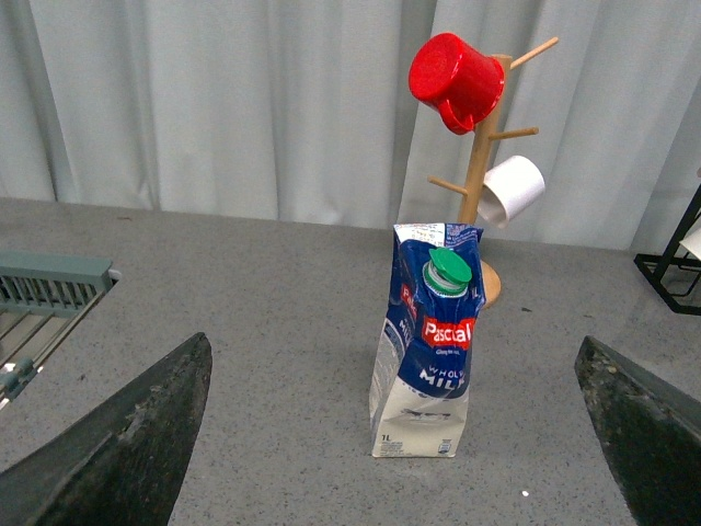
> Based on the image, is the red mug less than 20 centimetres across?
Yes.
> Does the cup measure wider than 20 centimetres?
No.
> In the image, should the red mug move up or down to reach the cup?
down
